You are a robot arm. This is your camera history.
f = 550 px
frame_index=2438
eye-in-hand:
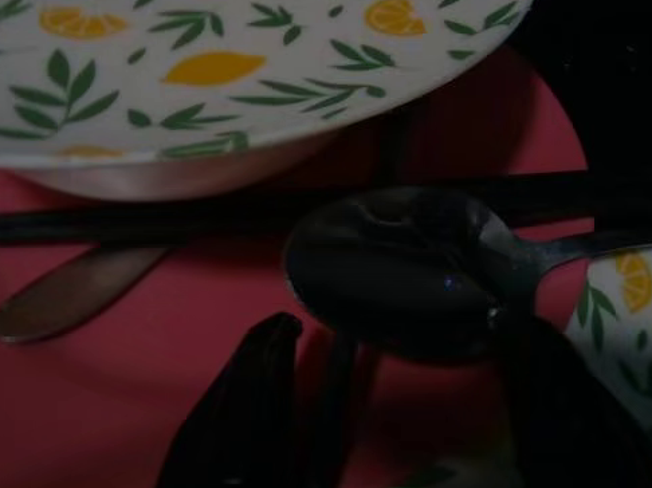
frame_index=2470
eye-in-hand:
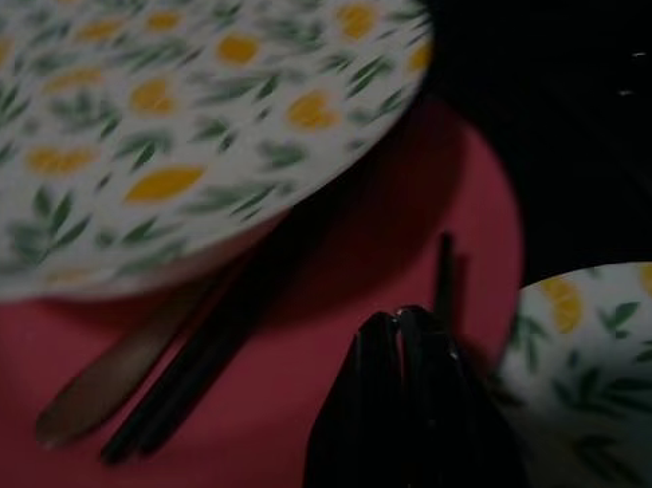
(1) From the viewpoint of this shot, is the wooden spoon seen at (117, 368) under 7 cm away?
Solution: no
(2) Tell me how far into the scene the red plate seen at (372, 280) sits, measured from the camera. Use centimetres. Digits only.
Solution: 17.6
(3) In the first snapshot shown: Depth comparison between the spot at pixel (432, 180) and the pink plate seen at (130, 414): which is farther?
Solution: spot at pixel (432, 180)
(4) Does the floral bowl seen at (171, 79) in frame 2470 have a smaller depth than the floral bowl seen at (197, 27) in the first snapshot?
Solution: no
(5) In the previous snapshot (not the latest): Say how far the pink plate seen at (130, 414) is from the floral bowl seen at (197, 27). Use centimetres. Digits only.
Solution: 9.1
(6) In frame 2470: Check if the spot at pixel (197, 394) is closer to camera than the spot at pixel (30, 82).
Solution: yes
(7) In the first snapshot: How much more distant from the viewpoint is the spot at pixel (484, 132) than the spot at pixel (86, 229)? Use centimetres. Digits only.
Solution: 3.2
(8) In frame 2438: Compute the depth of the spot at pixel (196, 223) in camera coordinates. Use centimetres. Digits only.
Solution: 14.2
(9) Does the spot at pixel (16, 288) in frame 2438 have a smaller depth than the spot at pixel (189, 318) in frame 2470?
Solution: yes
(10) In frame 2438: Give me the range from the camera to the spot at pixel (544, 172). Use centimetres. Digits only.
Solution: 15.6
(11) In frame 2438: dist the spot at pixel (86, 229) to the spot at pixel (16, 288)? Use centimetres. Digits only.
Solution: 2.1
